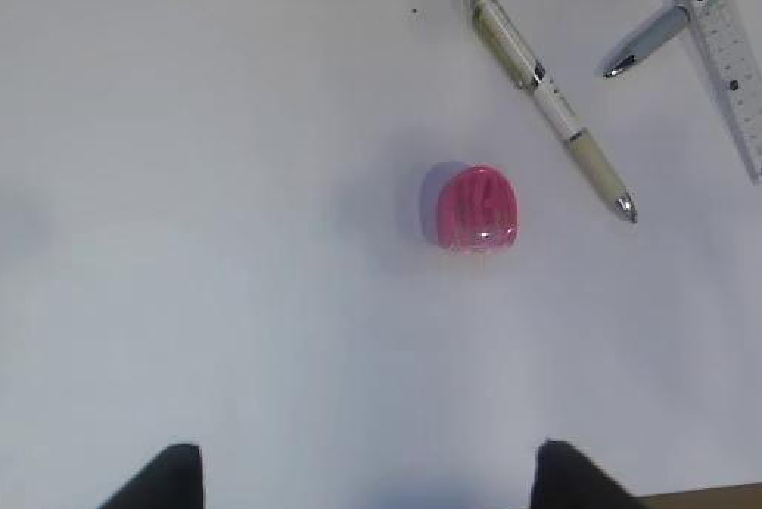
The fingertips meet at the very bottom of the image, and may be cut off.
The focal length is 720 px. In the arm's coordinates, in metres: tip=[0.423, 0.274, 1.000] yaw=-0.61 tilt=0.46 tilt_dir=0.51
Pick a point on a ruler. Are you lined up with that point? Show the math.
Ruler: at (739, 75)
Where the gripper would land: (263, 388)
Gap right in the picture ≈ 0.251 m
Gap up in the picture ≈ 0.164 m
Picture right, in the arm's axes = (cos(yaw), sin(yaw)) = (cos(-0.61), sin(-0.61)) = (0.820, -0.573)
Picture up, in the arm's axes = (-sin(yaw), cos(yaw)) = (0.573, 0.820)
Move = gap right × picture right + gap up × picture up = 0.251 × (0.820, -0.573) + 0.164 × (0.573, 0.820) = (0.300, -0.009) m
New position = tip + move = (0.423, 0.274) + (0.300, -0.009) = (0.723, 0.265) m
Distance to move = √(0.300² + (-0.009)²) = 0.300 m
Lined up (within 0.02 m)? 0.300 ≥ 0.02, so no
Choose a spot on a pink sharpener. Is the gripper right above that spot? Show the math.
Pink sharpener: at (476, 211)
Where the gripper would land: (263, 388)
Gap right in the picture ≈ 0.100 m
Gap up in the picture ≈ 0.084 m
Picture right, in the arm's axes = (cos(yaw), sin(yaw)) = (cos(-0.61), sin(-0.61)) = (0.820, -0.573)
Picture up, in the arm's axes = (-sin(yaw), cos(yaw)) = (0.573, 0.820)
Move = gap right × picture right + gap up × picture up = 0.100 × (0.820, -0.573) + 0.084 × (0.573, 0.820) = (0.130, 0.012) m
New position = tip + move = (0.423, 0.274) + (0.130, 0.012) = (0.553, 0.286) m
Distance to move = √(0.130² + 0.012²) = 0.131 m
Lined up (within 0.02 m)? 0.131 ≥ 0.02, so no
